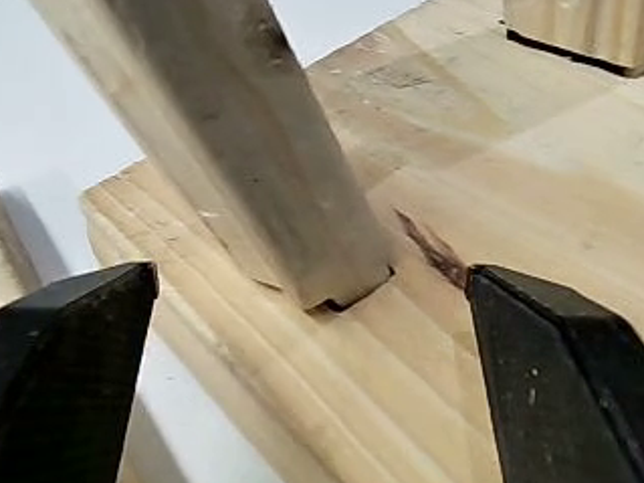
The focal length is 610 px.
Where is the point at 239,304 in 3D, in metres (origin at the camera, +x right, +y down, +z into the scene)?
(-0.016, 0.012, 0.116)

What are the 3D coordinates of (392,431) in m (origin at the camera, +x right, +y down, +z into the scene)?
(0.011, 0.029, 0.094)

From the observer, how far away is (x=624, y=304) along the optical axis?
0.10 metres

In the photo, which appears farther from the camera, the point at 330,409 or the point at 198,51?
the point at 330,409

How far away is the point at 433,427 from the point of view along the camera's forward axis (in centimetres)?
9.4

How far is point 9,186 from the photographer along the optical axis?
0.19 meters

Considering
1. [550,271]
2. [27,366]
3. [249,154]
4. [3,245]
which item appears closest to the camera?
[27,366]

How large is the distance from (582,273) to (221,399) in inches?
2.81

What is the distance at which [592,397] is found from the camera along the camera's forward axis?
6.2cm

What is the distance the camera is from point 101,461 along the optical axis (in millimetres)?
80

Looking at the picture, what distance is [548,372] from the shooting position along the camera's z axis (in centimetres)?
7.2

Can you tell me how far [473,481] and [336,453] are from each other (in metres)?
0.02

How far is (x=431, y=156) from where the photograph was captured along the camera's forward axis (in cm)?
13.0

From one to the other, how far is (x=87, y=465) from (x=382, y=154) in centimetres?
8.5

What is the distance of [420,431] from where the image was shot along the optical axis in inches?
3.68

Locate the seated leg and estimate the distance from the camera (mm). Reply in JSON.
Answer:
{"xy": [184, 83], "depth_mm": 76}

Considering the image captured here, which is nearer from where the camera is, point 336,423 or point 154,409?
point 336,423
